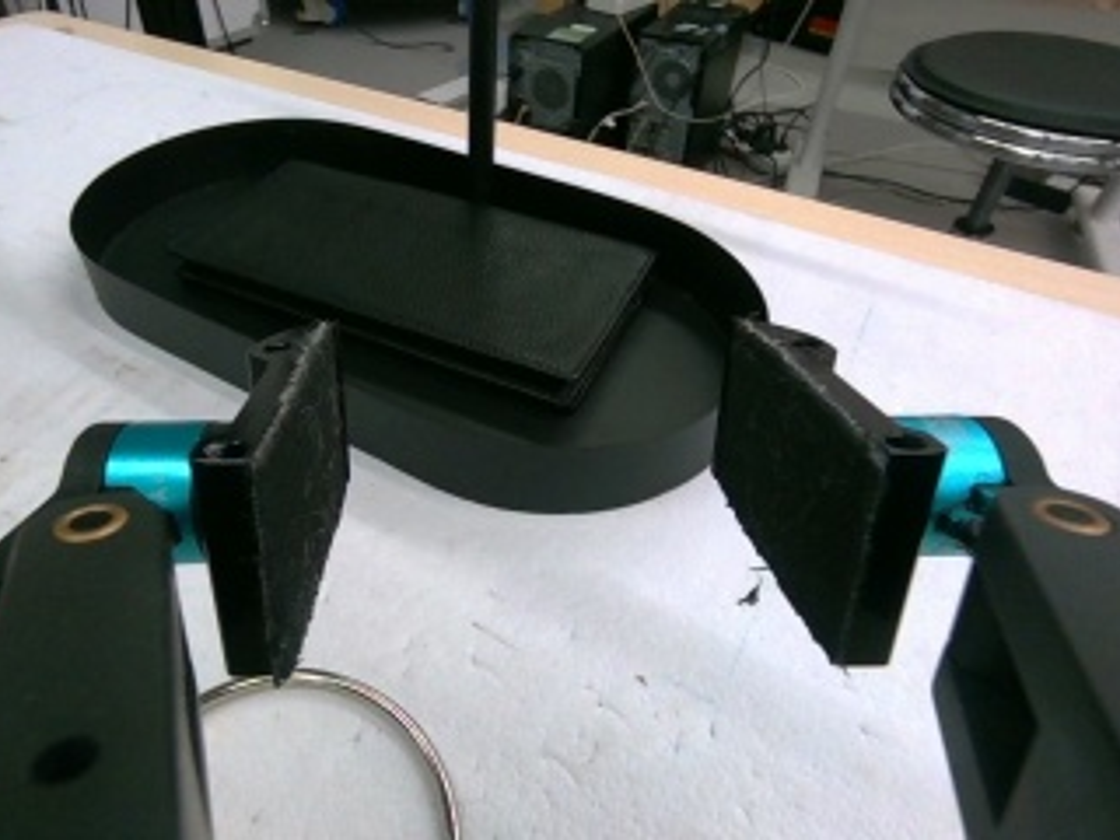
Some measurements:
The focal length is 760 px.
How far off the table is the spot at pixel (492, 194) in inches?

0.9 inches

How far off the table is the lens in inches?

7.2 inches

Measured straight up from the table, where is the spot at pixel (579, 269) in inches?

0.8 inches

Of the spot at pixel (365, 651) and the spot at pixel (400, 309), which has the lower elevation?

The spot at pixel (365, 651)

